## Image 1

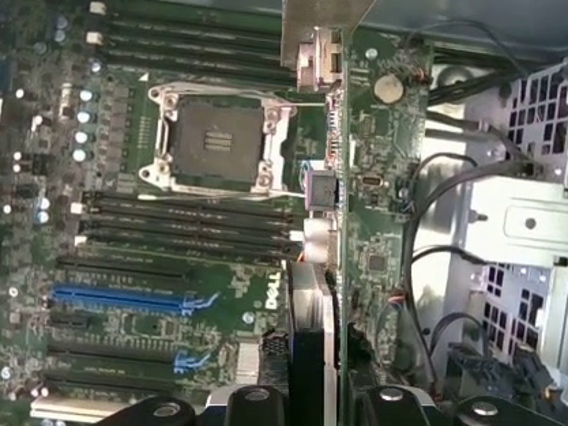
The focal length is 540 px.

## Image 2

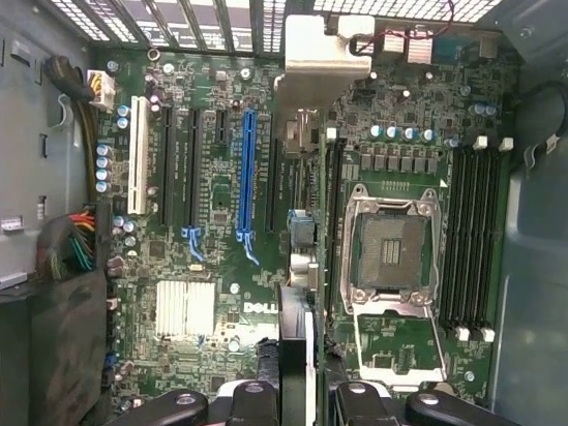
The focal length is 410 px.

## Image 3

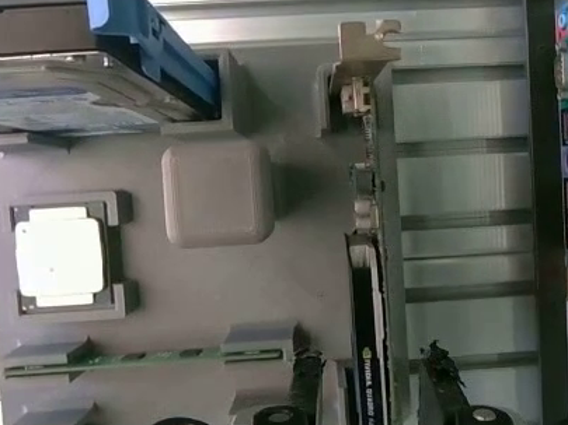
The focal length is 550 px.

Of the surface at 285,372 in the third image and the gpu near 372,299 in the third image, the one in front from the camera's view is the gpu near 372,299 in the third image.
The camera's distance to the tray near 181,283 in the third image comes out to 0.301 m.
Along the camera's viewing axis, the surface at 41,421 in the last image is 0.295 m out.
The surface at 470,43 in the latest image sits 0.288 m from the camera.
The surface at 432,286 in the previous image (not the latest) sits 0.324 m from the camera.
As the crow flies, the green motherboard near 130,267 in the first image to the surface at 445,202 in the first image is 0.230 m.
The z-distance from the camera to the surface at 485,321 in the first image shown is 0.388 m.
